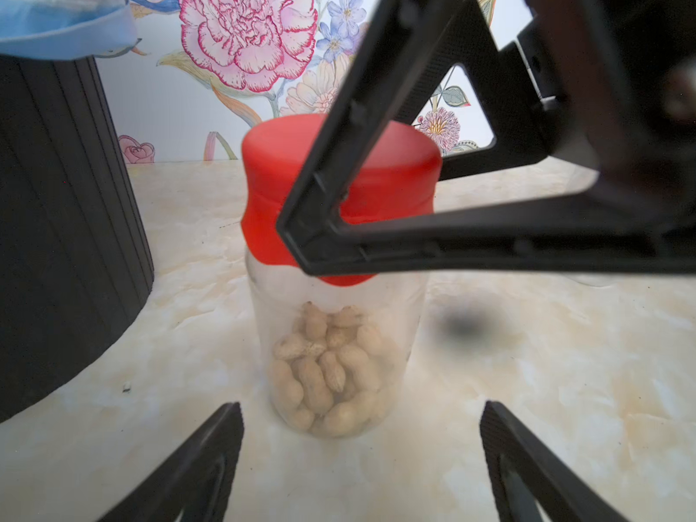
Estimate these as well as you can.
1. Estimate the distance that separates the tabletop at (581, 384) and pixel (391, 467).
roughly 13.1 cm
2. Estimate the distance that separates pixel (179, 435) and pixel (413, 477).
roughly 11.4 cm
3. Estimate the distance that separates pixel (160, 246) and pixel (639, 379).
roughly 37.0 cm
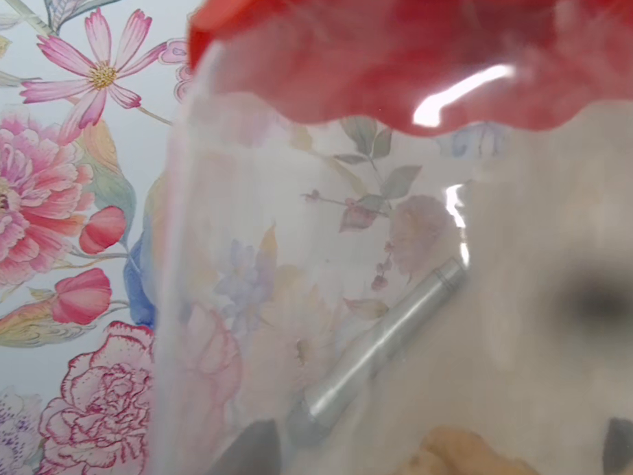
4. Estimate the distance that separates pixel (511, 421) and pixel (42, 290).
roughly 38.2 cm
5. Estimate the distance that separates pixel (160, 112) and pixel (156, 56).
roughly 4.6 cm
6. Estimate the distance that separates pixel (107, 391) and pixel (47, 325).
roughly 7.0 cm
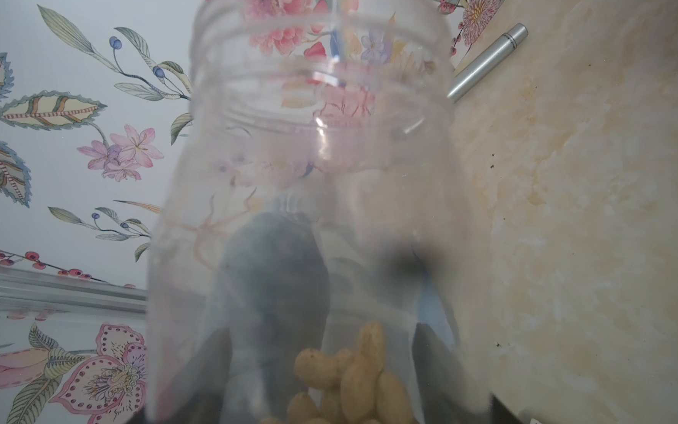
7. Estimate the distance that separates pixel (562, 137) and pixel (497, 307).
roughly 22.1 cm
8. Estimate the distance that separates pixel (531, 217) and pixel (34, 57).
roughly 61.6 cm
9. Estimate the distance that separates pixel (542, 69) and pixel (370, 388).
roughly 49.3 cm
